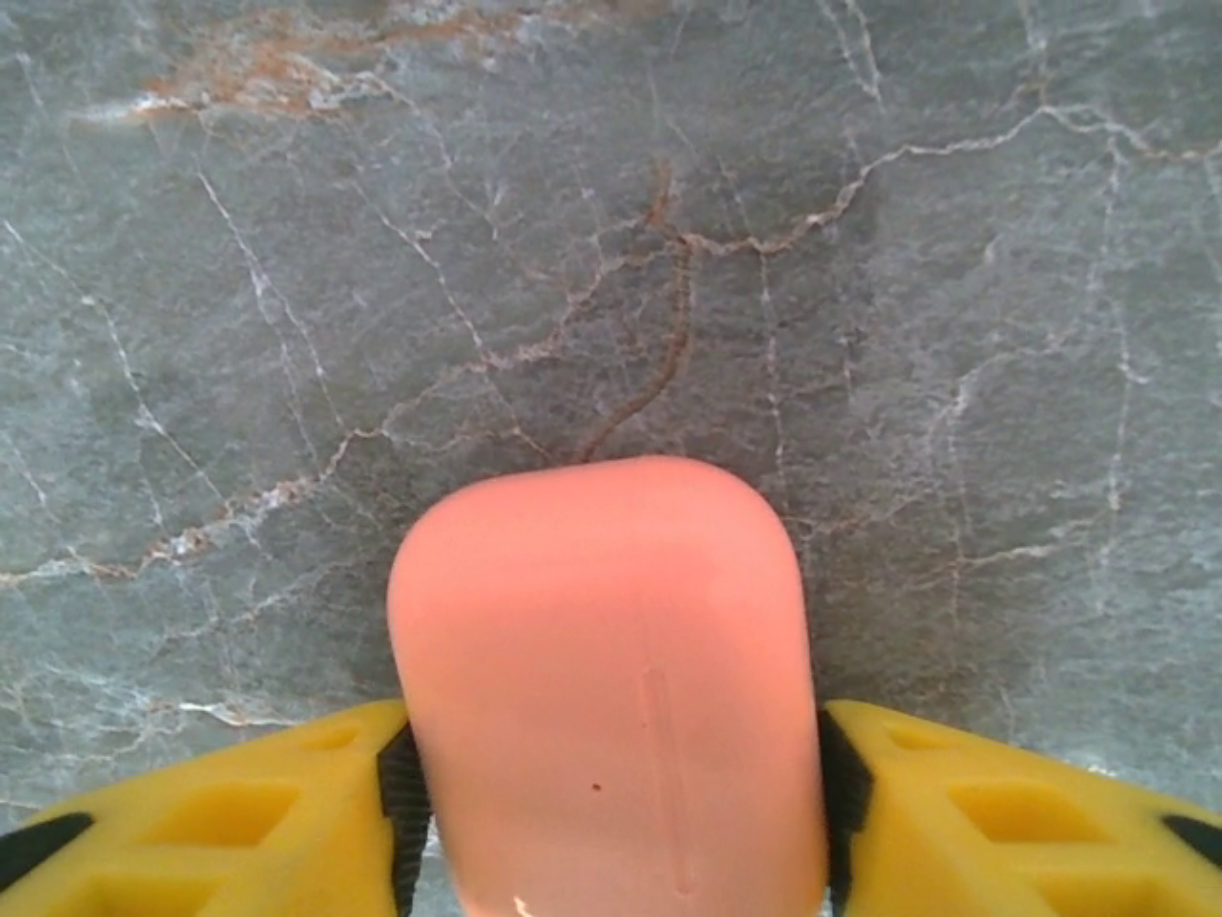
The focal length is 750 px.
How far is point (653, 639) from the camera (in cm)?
7.0
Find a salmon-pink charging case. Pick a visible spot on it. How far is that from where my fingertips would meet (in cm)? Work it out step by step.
Where the fingertips would meet: at (621, 733), depth ≈ 9.3 cm
Salmon-pink charging case: at (600, 619), depth ≈ 7.0 cm
Ahead = object depth − fingertip depth = 7.0 − 9.3 = -2.3 cm
Right of the fingertips ≈ -0.2 cm
Down from the fingertips ≈ -2.0 cm
Distance = √(ahead² + right² + down²) = √((-2.3)² + (-0.2)² + (-2.0)²) = 3.1 cm
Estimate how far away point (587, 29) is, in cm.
7.8
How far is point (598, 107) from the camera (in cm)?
8.0
